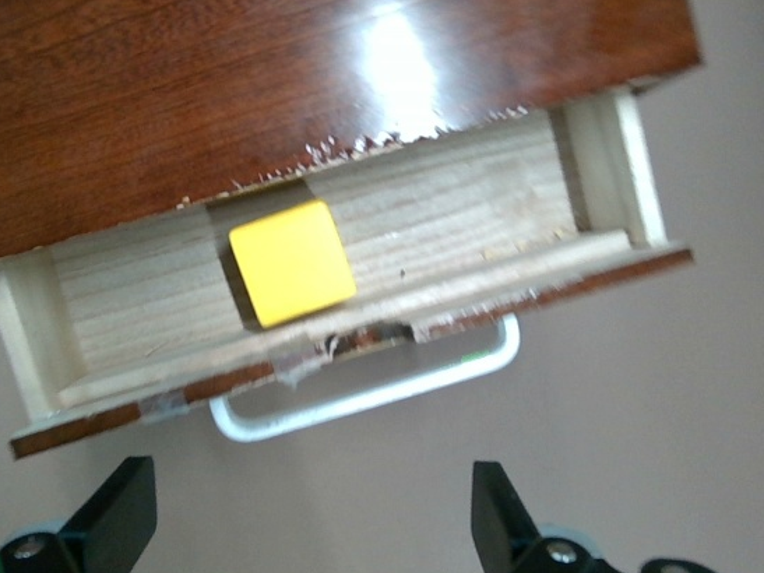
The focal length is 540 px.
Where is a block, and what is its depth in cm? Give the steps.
Position in the image: (294, 263)
Edge pixels: (243, 281), (343, 245)
Size in pixels = √((343 - 243)² + (281 - 245)²) = 106 px
True size ≈ 5.0 cm
Depth = focal length × true size / size in pixels = 540 × 5.0 / 106 = 25.5 cm
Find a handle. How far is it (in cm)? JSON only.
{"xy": [366, 394], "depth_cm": 28.3}
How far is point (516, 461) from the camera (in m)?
0.445
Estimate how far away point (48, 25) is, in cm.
20.9
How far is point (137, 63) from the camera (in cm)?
21.3
